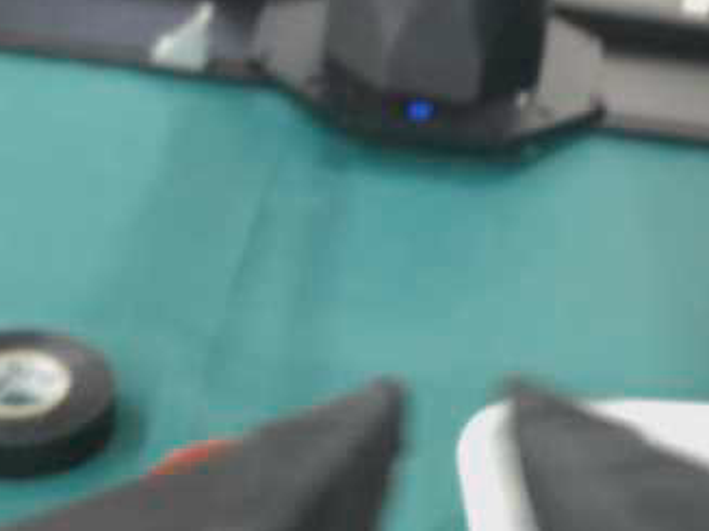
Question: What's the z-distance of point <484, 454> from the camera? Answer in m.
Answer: About 0.518 m.

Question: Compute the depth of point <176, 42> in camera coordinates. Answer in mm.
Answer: About 836 mm.

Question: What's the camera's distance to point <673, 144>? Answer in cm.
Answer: About 82.4 cm.

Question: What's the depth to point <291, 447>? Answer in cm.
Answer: About 12.2 cm.

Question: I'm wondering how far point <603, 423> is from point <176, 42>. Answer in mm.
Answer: About 733 mm.

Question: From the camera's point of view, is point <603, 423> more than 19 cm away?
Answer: No.

